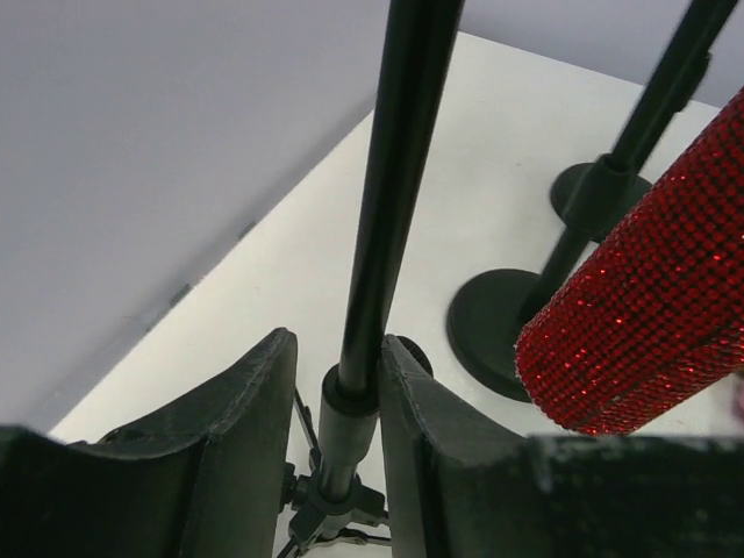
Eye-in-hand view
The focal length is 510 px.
> how much left or right till im lined up with the red microphone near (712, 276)
right by 7.4 centimeters
